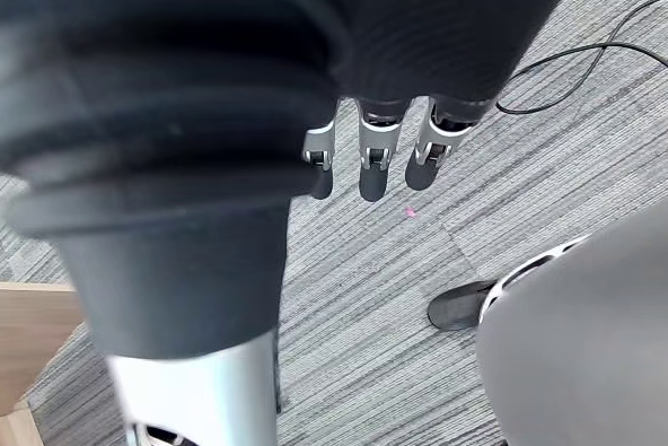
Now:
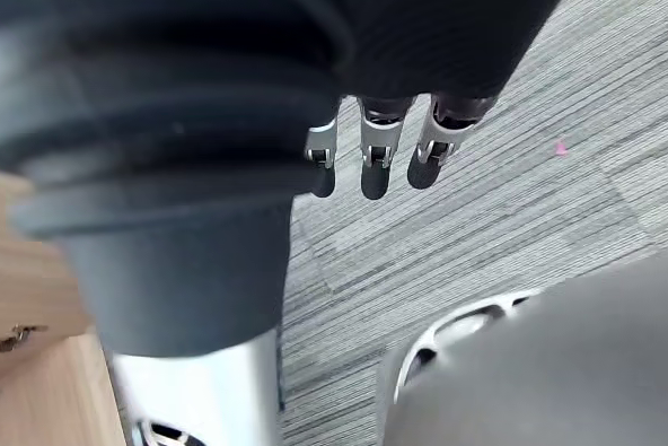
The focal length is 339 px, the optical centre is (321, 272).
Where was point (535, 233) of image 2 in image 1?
[397, 287]
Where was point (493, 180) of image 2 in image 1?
[361, 241]
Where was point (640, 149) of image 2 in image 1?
[474, 208]
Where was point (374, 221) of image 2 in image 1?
hidden
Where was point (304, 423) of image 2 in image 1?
out of view
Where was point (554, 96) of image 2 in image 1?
hidden
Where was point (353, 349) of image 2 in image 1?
hidden
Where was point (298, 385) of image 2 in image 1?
hidden
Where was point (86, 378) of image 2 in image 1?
out of view
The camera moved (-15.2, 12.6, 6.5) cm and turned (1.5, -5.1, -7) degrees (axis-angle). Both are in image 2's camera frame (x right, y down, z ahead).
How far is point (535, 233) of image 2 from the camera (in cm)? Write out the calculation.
Same point in image 1: (397, 287)
Lens distortion: small
Corrected for the turn = (397, 287) rotated by (-1.5, 5.1, 7) degrees = (426, 308)
Disparity in x = 426 - 535 = -109 px
Pixels from centre = 426 - 321 = 105 px
Depth = (focal length * move right - pixels from centre * move ahead) / disparity = (339 * (-15.2) - 105 * 6.5) / (-109) = (-5152.8 - 682.5) / (-109) = -5835.3 / (-109) = 53.5 cm
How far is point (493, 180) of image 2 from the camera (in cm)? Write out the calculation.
Same point in image 1: (361, 241)
Lens distortion: small
Corrected for the turn = (361, 241) rotated by (-1.5, 5.1, 7) degrees = (395, 257)
Disparity in x = 395 - 493 = -98 px
Pixels from centre = 395 - 321 = 74 px
Depth = (focal length * move right - pixels from centre * move ahead) / disparity = (339 * (-15.2) - 74 * 6.5) / (-98) = (-5152.8 - 481) / (-98) = -5633.8 / (-98) = 57.5 cm
